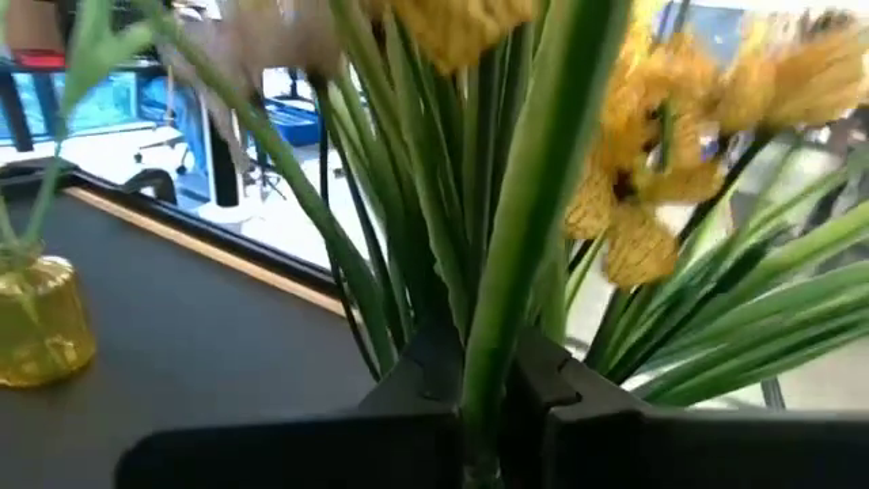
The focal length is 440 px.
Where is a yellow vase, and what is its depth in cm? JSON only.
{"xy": [46, 338], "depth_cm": 30.0}
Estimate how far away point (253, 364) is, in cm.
36.1
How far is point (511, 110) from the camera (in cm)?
8.9
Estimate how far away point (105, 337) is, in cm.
36.0
